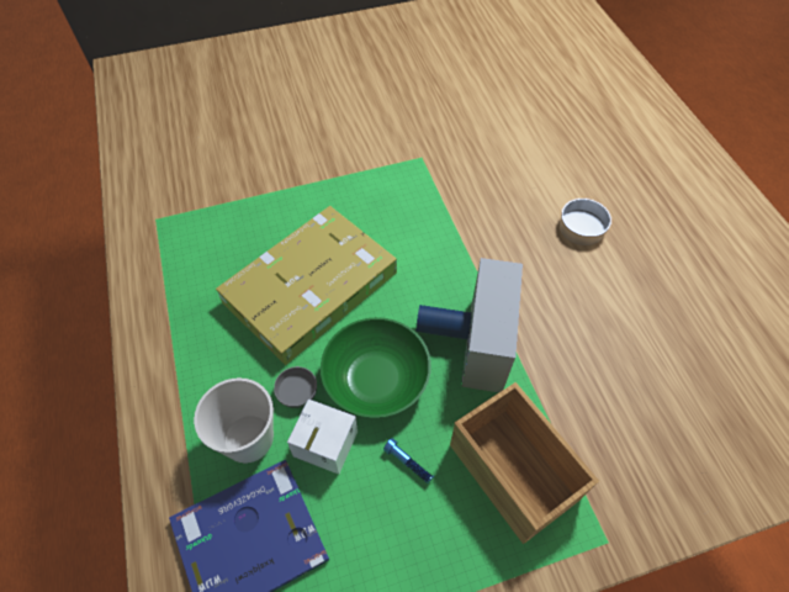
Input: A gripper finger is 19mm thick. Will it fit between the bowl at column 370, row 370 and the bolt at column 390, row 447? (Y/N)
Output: Y
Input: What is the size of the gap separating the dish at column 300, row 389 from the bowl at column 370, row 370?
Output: 16mm
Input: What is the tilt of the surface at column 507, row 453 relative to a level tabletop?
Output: 0°
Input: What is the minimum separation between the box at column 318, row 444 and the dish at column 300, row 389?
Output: 13mm
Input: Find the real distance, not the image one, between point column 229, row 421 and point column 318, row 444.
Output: 131mm
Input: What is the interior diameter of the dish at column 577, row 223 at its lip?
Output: 70mm
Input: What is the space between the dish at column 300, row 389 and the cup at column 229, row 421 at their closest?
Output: 22mm
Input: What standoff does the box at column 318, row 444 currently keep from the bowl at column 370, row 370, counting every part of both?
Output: 7mm
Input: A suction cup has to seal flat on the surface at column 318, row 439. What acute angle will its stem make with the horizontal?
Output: 90°
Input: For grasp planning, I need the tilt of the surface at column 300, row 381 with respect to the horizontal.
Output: 1°
